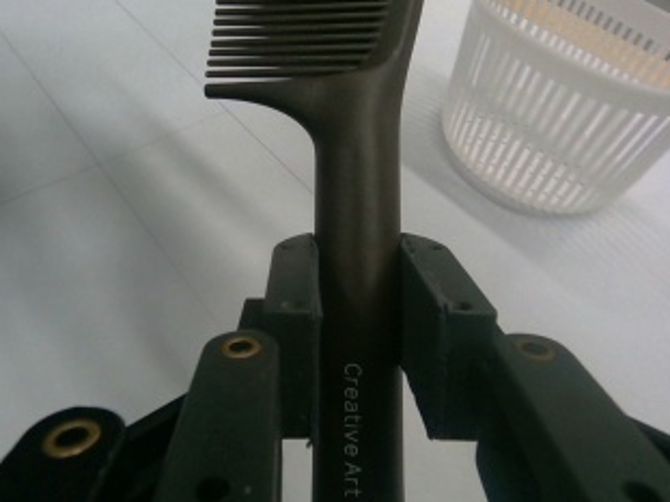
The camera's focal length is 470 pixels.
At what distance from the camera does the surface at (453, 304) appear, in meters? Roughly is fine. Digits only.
0.07

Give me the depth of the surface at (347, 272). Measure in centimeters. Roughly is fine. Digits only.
9

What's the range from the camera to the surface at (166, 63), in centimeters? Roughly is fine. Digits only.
34

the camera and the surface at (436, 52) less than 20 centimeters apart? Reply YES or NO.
NO

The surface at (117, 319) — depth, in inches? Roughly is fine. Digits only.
9

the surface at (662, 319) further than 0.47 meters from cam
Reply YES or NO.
NO

